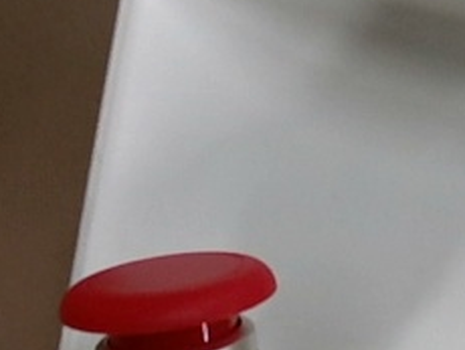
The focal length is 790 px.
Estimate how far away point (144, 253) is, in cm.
20.9
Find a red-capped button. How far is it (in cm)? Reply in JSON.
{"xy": [174, 306], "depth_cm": 12.6}
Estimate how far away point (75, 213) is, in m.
0.36
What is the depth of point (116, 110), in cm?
20.2
